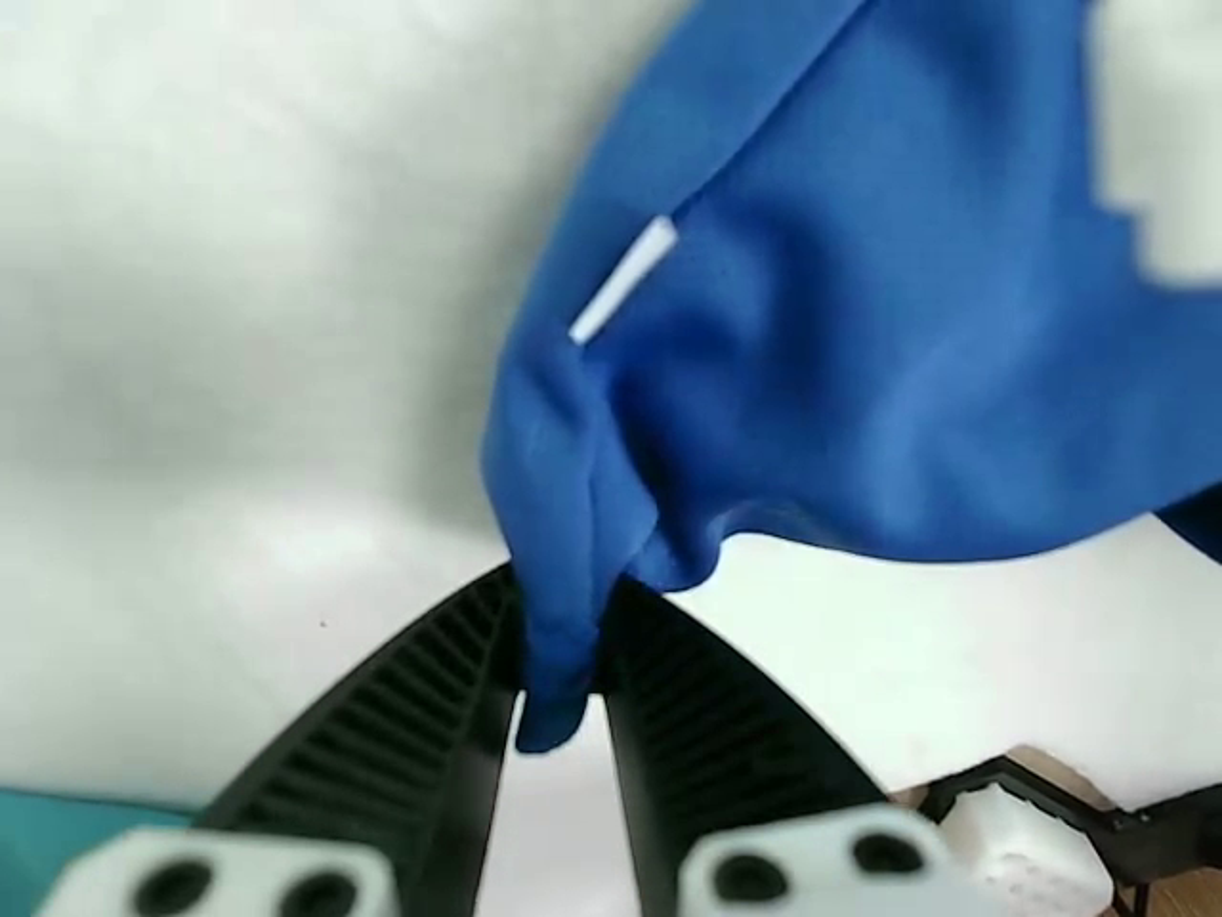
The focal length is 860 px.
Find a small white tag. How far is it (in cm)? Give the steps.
Location: (659, 237)
Opposite edges: (575, 343), (671, 223)
Apparent size = √((671 − 575)² + (343 − 223)²) = 154 px
Real size ≈ 2.0 cm
Distance from the camera = focal length × real size ÷ apparent size = 860 × 2.0 ÷ 154 = 11.2 cm
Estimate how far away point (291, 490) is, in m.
0.137
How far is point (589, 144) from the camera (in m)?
0.111
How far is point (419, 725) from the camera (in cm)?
9.5
